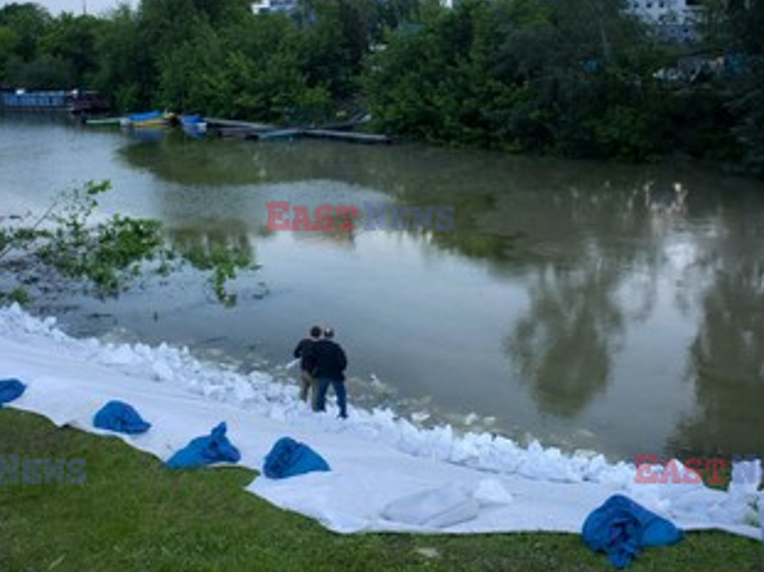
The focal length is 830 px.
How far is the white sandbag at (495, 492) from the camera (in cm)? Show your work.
Opposite edges: (472, 494), (511, 494)
Actual span ≈ 29.3 cm
Span in pixels = 511 − 472 = 39 px
Depth = focal length × actual span ÷ span in pixels = 830 × 29.3 ÷ 39 = 623.6 cm
